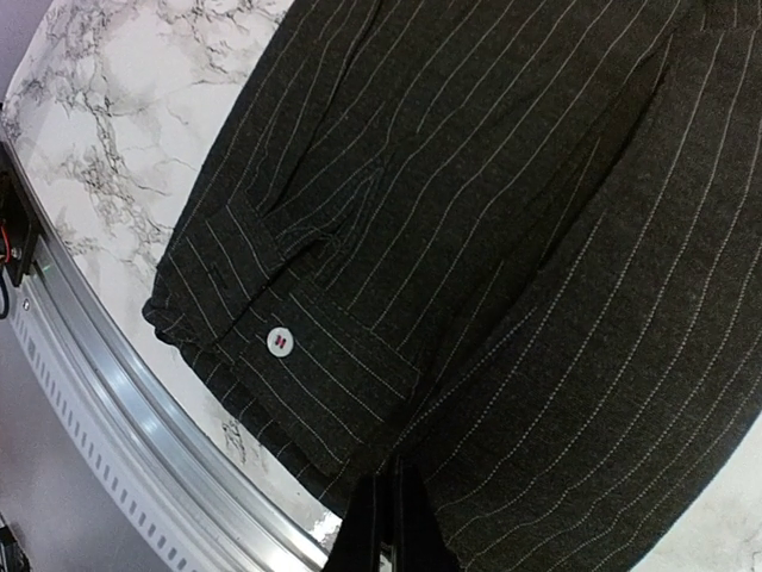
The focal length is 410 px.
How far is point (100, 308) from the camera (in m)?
0.225
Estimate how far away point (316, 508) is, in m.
0.170
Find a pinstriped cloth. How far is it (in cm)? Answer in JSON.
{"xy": [491, 205], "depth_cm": 13.4}
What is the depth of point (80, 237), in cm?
23.4
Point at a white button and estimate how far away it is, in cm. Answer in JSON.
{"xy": [279, 339], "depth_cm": 15.4}
